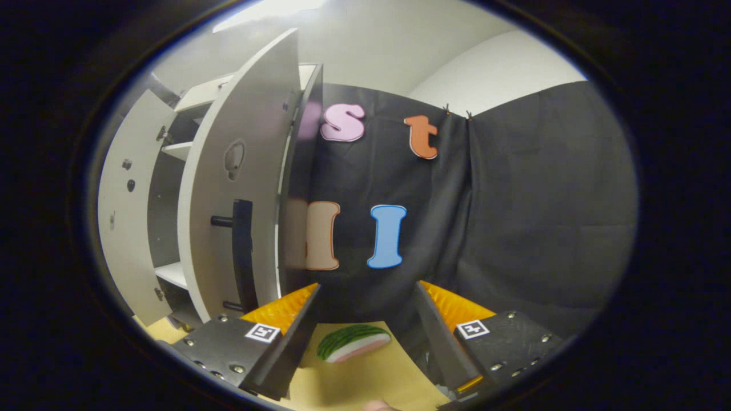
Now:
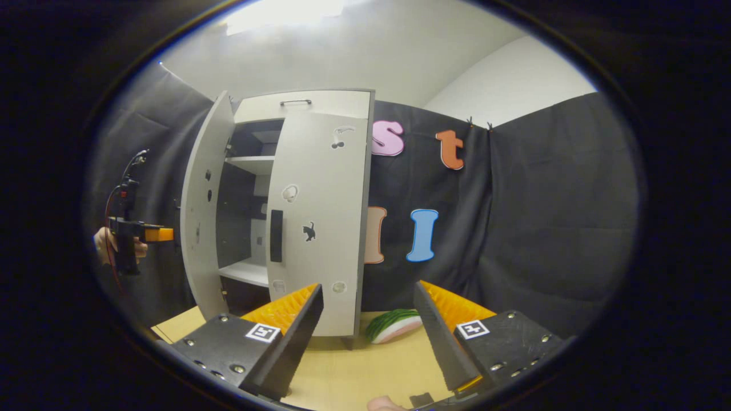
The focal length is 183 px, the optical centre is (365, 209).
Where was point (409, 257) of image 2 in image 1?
[370, 262]
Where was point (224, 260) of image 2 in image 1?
[159, 259]
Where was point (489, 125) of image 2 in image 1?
[468, 114]
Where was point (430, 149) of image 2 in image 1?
[397, 135]
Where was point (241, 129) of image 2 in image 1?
[182, 116]
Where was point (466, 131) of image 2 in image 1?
[442, 118]
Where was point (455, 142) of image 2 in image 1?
[427, 128]
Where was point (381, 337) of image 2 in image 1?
[334, 356]
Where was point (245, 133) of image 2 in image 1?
[186, 120]
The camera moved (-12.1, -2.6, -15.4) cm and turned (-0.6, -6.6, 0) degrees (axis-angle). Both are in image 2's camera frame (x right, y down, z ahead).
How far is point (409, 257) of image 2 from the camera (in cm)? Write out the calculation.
Same point in image 1: (370, 262)
Lens distortion: too large to triangulate
Estimated depth ≈ 91.1 cm
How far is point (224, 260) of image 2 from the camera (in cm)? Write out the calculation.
Same point in image 1: (159, 259)
Lens distortion: too large to triangulate
Estimated depth ≈ 52.2 cm
